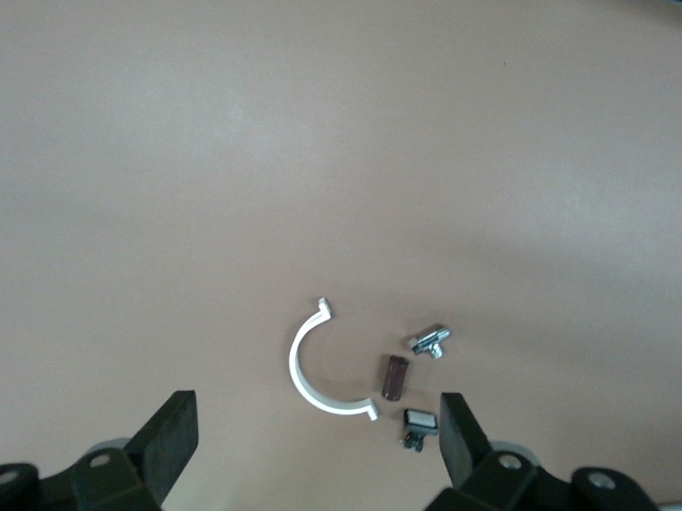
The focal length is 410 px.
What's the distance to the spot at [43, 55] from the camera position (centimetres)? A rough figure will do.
56 centimetres
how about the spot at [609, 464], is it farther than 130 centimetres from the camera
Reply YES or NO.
NO
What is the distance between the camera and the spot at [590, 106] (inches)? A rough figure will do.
21 inches
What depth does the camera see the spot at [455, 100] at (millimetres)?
549 millimetres
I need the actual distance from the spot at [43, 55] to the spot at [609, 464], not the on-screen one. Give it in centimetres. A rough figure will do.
103 centimetres
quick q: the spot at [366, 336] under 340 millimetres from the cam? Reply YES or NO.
NO
